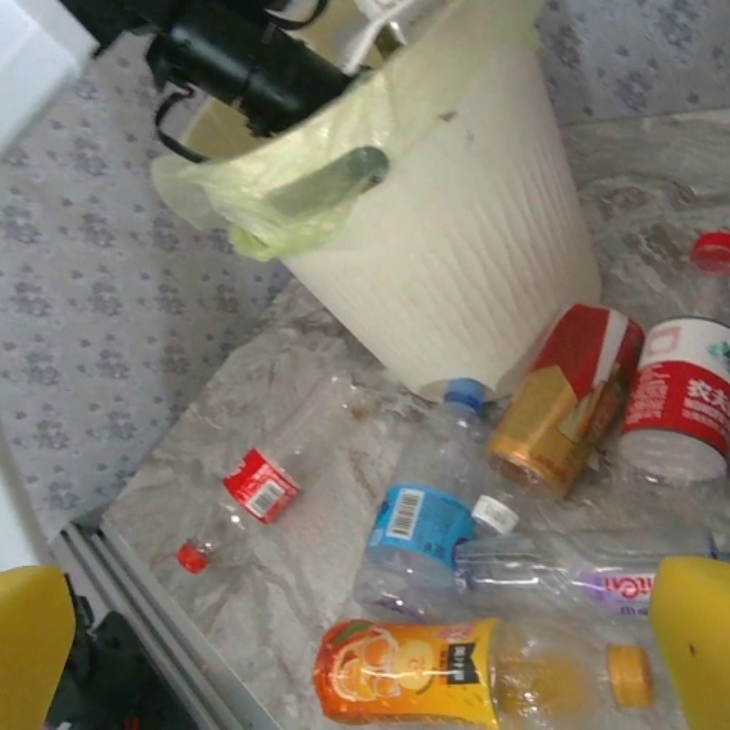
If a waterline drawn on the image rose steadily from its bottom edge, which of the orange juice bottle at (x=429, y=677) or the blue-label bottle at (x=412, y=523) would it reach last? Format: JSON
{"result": "the blue-label bottle"}
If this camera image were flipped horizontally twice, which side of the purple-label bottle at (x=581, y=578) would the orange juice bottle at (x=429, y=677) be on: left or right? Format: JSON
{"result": "left"}
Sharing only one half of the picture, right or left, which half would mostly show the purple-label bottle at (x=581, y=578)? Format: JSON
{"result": "right"}
